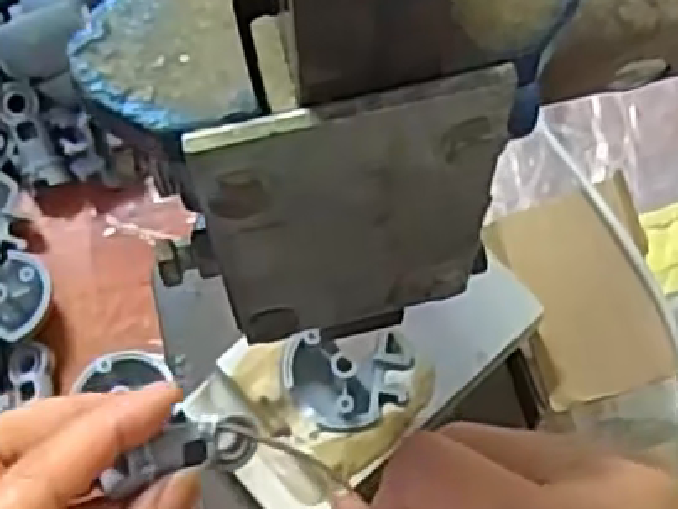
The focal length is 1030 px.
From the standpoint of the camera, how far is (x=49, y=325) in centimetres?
39.0

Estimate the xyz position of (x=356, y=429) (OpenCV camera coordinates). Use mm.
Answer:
(5, 53, 313)

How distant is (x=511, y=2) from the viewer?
16.0cm

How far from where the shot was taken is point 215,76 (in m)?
0.155

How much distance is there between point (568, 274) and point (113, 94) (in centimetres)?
23.3

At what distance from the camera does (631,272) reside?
0.347 m

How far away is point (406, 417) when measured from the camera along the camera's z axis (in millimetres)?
318

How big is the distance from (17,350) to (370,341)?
5.46 inches

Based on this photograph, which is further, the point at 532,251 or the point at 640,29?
the point at 532,251

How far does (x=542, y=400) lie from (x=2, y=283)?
198 millimetres

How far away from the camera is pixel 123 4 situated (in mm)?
161

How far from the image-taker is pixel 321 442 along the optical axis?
1.029ft

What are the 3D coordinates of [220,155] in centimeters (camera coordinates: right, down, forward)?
(-1.8, -1.5, 15.6)

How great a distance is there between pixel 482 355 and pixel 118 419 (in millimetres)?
121

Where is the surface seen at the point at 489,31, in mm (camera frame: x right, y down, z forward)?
(23, -34, 157)

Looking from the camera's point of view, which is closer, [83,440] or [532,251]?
[83,440]

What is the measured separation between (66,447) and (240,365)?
0.084 metres

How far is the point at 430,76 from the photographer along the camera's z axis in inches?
6.12

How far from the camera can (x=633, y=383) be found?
33.9cm

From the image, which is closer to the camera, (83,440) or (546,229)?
(83,440)

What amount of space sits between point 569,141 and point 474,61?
0.271m

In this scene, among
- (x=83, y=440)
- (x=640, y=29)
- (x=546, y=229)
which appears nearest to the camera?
(x=640, y=29)

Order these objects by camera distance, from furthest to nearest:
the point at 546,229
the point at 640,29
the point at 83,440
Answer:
the point at 546,229 → the point at 83,440 → the point at 640,29
